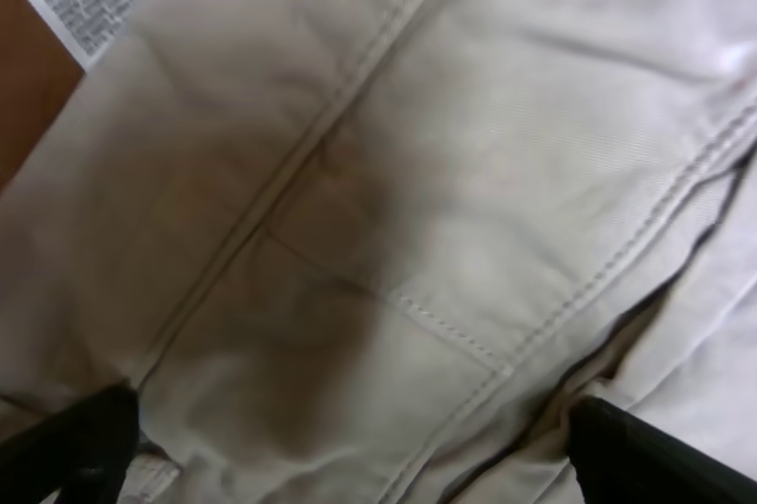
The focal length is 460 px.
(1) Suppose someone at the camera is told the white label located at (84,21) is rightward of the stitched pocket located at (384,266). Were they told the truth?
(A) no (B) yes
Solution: A
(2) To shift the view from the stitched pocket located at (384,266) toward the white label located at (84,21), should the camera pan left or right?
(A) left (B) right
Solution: A
